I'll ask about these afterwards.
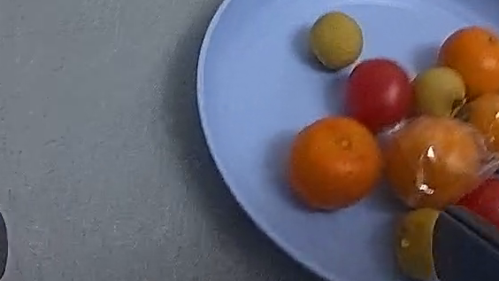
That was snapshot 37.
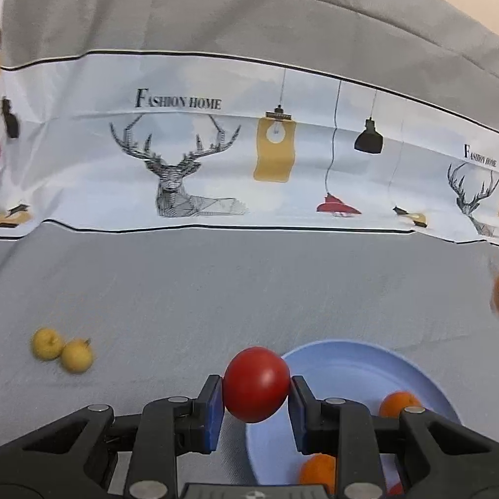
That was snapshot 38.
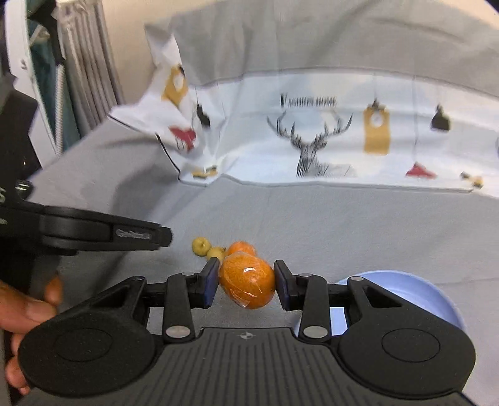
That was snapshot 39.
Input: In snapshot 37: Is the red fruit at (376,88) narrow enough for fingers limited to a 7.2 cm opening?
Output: yes
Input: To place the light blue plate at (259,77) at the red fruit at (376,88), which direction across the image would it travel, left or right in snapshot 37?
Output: right
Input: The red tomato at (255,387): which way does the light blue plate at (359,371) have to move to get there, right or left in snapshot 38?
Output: left
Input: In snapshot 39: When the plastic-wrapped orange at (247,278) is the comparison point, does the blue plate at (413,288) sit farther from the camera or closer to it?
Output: farther
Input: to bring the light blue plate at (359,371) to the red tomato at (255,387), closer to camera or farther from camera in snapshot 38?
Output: closer
